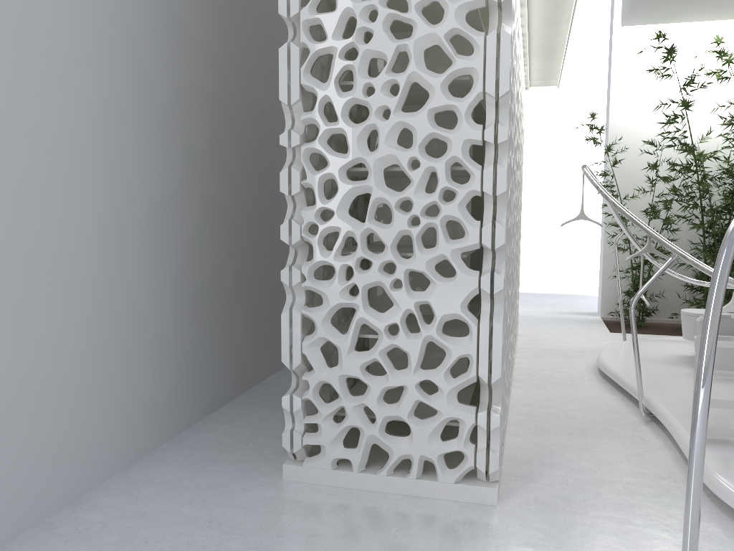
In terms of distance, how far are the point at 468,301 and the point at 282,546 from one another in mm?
1551

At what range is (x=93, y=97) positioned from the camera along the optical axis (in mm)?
3566

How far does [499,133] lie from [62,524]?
3010 mm

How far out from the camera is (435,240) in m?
4.36

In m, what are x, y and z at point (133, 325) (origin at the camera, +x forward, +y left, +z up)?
(3.99, 1.47, -0.31)

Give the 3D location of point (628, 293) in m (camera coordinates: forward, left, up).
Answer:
(9.26, -3.81, -0.27)

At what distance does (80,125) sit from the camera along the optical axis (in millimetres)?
3473

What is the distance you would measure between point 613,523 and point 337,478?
1509 millimetres

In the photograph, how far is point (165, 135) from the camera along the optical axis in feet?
14.0

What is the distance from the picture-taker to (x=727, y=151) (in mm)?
8992

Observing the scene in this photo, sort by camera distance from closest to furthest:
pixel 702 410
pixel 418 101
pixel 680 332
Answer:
pixel 702 410 < pixel 418 101 < pixel 680 332

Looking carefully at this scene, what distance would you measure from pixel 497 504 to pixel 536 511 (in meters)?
0.21

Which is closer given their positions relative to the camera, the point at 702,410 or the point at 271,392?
the point at 702,410

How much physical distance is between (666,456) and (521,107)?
136 inches

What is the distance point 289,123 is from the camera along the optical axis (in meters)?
3.64

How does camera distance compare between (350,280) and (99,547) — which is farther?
(350,280)

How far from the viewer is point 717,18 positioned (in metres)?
7.94

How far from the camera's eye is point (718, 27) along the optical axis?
8865 mm

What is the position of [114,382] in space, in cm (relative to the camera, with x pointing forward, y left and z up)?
(383, 152, -64)

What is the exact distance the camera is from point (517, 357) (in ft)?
22.9

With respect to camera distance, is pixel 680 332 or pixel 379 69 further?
pixel 680 332

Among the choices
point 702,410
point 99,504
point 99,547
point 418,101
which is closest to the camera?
point 702,410

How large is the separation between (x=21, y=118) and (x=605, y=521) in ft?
11.7
